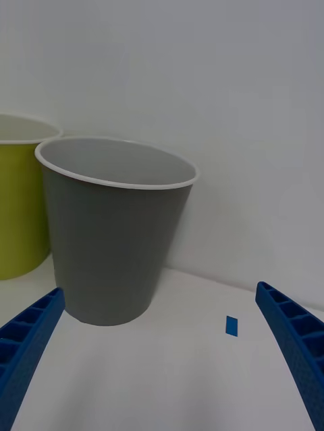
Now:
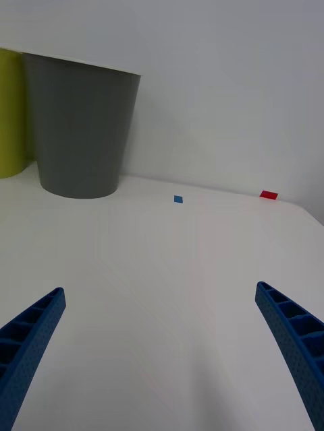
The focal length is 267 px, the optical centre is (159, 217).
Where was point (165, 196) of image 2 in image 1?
[213, 318]
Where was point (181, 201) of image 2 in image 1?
[235, 331]
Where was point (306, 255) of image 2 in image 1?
out of view
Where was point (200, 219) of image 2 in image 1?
[262, 381]
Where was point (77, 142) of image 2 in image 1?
[100, 268]
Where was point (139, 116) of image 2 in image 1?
[190, 205]
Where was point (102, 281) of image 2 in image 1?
out of view
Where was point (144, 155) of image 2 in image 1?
[192, 249]
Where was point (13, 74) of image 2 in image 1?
[33, 169]
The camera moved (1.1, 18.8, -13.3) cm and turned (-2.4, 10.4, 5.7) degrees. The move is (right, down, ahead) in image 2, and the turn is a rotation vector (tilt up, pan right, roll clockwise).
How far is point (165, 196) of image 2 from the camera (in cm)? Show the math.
Match in image 1: (213, 318)
Lens distortion: small
Corrected for the turn = (213, 318) rotated by (2.4, -10.4, -5.7) degrees = (172, 300)
Parallax in y = 300 - 196 = 104 px
Pixels from centre = 300 - 217 = 83 px
Depth = (focal length * move down - pixels from centre * move ahead) / parallax = (267 * 18.8 - 83 * (-13.3)) / 104 = (5019.6 - (-1103.9)) / 104 = 6123.5 / 104 = 58.9 cm
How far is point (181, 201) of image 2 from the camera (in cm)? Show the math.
Match in image 1: (235, 331)
Lens distortion: small
Corrected for the turn = (235, 331) rotated by (2.4, -10.4, -5.7) degrees = (194, 309)
Parallax in y = 309 - 201 = 108 px
Pixels from centre = 309 - 217 = 92 px
Depth = (focal length * move down - pixels from centre * move ahead) / parallax = (267 * 18.8 - 92 * (-13.3)) / 108 = (5019.6 - (-1223.6)) / 108 = 6243.2 / 108 = 57.8 cm
